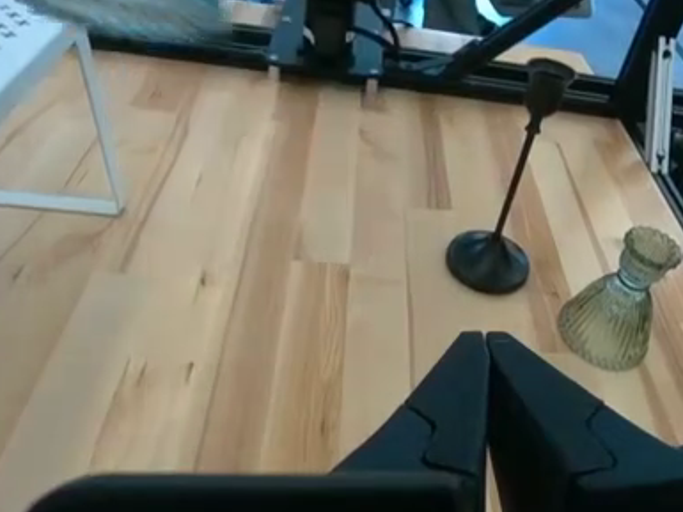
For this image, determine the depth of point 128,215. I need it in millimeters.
491 millimeters
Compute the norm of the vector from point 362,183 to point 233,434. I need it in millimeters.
275 millimeters
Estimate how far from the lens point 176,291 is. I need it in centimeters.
43.2 centimeters
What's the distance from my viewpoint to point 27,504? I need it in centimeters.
31.9 centimeters
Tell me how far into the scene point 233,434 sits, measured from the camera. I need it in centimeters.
35.2 centimeters
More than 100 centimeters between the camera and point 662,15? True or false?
false
